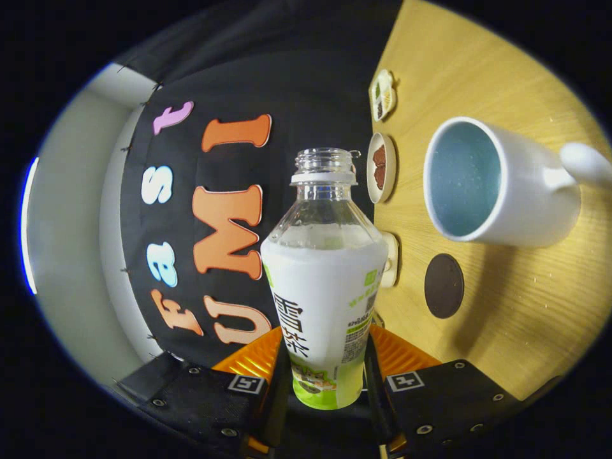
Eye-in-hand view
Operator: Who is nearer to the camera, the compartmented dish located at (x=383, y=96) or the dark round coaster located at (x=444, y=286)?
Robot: The dark round coaster
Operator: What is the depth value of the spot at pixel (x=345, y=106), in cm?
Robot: About 62 centimetres
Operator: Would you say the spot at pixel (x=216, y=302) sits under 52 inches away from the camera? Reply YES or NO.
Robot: YES
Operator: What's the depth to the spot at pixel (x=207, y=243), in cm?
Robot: About 72 centimetres
